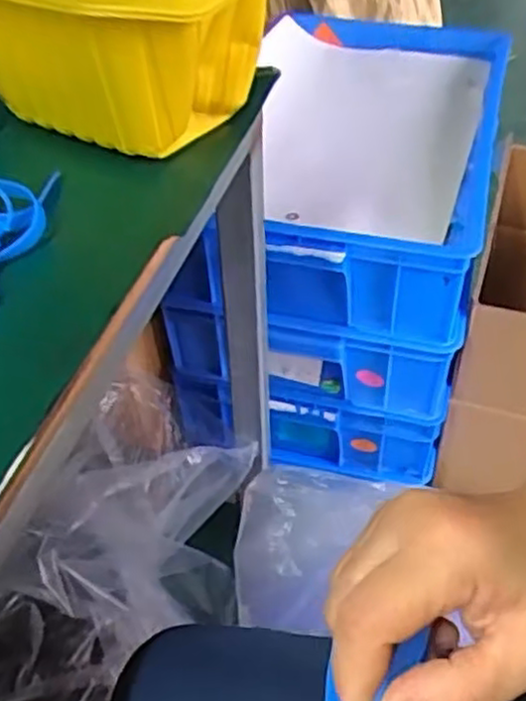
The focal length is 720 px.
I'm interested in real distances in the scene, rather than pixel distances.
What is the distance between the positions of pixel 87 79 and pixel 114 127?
37mm

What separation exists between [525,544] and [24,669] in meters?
0.777

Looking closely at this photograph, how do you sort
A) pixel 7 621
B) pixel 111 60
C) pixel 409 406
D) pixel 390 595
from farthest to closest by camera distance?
pixel 409 406
pixel 7 621
pixel 111 60
pixel 390 595

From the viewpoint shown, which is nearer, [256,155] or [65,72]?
[65,72]

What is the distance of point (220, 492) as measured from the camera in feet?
3.224

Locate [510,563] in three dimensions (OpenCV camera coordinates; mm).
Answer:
(78, 68, 216)

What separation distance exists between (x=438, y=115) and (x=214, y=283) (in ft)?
1.856

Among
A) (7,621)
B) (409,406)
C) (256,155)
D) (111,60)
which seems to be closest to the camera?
(111,60)

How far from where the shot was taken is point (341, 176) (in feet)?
4.282

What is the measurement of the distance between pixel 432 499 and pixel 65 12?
37.4 centimetres

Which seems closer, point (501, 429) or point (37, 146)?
point (37, 146)

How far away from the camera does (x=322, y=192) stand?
132.4 cm

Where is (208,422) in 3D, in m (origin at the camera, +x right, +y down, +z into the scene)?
(-0.077, 0.106, 1.034)

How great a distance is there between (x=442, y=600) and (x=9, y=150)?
1.665 feet

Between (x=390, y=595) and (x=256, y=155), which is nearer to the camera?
(x=390, y=595)

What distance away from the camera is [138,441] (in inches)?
40.52

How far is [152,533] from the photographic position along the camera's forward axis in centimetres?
97.2

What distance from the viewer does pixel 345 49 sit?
1.262m

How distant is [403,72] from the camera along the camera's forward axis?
1200mm

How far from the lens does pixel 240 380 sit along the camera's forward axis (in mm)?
913

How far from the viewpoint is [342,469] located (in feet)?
3.589

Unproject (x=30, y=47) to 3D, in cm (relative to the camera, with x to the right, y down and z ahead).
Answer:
(-15.1, -19.6, 50.0)

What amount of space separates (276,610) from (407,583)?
0.525 metres
